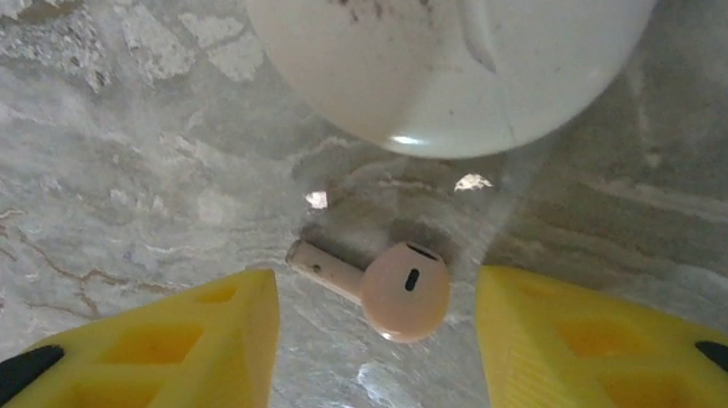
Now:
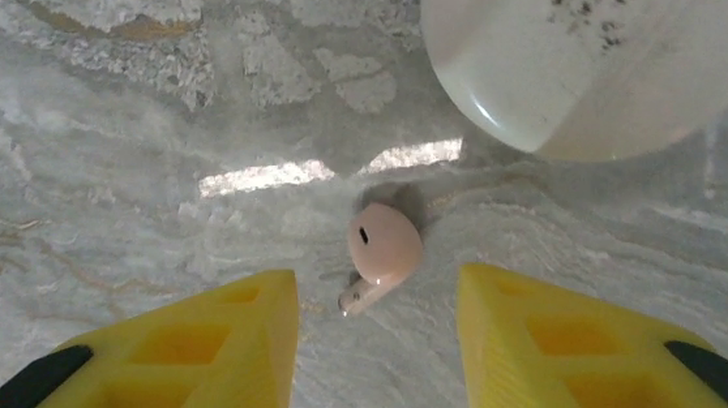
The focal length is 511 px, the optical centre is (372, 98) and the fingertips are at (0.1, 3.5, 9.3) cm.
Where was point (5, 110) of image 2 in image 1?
out of view
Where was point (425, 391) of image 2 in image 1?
[381, 403]
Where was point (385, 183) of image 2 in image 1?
[279, 160]
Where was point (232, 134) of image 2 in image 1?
[134, 115]
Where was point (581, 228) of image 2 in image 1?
[501, 211]
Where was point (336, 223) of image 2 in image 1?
[245, 208]
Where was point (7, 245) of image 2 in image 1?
out of view
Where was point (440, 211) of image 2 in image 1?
[340, 192]
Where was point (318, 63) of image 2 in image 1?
[187, 29]
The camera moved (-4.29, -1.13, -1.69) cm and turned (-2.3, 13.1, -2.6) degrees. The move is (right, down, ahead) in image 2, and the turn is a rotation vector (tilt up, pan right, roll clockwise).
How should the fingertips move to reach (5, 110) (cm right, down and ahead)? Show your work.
In image 1: out of view, so can't triangulate
Depth ≈ 11.6 cm
Right of the camera = (x - centre x) * depth / focal length = (5 - 372) * 11.6 / 511 = -8.3 cm
Down from the camera = (y - centre y) * depth / focal length = (110 - 98) * 11.6 / 511 = 0.3 cm
Offset = (right, down, depth) - fingertips = (-8.3, 0.3, 11.6) - (0.1, 3.5, 9.3) = (-8.4, -3.2, 2.3) cm
Between the fingers? no
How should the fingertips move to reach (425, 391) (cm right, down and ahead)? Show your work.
In image 1: (381, 403)
Lens distortion: small
Corrected for the turn = (381, 403) rotated by (2.3, -13.1, 2.6) degrees = (250, 380)
Shift in x = 250 - 425 = -175 px
Pixels from centre = 250 - 372 = -122 px
Depth = (focal length * move right - pixels from centre * move ahead) / shift = (511 * (-4.29) - (-122) * (-1.69)) / (-175) = (-2192.19 - 206.18) / (-175) = -2398.37 / (-175) = 13.7 cm
Right of the camera ≈ 1.5 cm
Down from the camera ≈ 8.0 cm
Offset = (right, down, depth) - fingertips = (1.5, 8.0, 13.7) - (0.1, 3.5, 9.3) = (1.4, 4.5, 4.4) cm
Between the fingers? no
